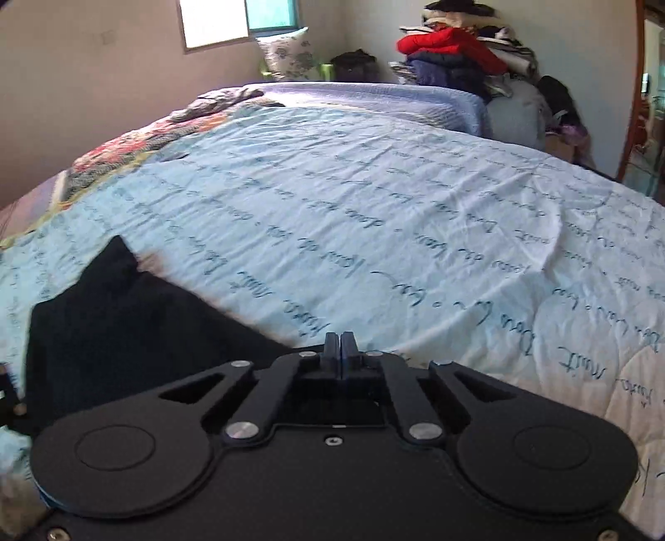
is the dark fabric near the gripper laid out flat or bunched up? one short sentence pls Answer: it's bunched up, with a peak sticking up on one side.
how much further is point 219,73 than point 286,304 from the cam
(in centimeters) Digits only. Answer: 167.5
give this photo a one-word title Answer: bedroom
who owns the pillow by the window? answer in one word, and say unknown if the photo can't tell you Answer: unknown
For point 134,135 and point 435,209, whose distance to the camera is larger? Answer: point 134,135
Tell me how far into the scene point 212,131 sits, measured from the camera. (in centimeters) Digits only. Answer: 72.8
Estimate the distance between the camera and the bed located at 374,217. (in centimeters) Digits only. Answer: 31.7
